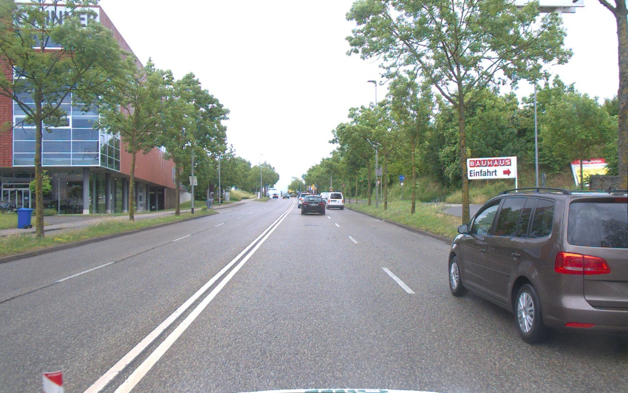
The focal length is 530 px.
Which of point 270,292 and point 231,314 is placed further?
point 270,292

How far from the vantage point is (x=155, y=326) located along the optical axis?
20.6ft

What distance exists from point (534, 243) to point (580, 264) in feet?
3.15

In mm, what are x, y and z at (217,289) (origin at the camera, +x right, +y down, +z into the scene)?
(-1653, 1488, 8586)

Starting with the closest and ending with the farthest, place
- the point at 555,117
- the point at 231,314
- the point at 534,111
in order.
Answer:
the point at 231,314
the point at 555,117
the point at 534,111

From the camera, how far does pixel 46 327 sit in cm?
648

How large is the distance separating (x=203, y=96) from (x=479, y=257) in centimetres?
3217

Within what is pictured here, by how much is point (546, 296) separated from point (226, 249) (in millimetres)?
11305

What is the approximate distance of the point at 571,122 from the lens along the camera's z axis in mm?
29688

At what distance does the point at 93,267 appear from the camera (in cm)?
1216

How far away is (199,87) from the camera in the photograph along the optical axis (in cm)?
3662

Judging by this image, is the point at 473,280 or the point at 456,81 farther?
the point at 456,81

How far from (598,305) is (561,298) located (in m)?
0.43

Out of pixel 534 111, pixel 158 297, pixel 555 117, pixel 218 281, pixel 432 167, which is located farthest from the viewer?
pixel 432 167

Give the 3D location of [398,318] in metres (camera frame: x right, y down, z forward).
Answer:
(1.02, 1.51, 6.73)

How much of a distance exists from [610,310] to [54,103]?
19681 mm

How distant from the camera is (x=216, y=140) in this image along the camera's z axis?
39.2 m

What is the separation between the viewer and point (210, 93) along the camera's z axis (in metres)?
37.8

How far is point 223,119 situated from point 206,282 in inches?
1246

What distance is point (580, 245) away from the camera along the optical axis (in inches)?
196

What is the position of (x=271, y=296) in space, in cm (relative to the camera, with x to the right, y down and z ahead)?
(-72, 148, 796)

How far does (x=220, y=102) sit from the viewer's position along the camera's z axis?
38.7m

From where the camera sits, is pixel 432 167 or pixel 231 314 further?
pixel 432 167
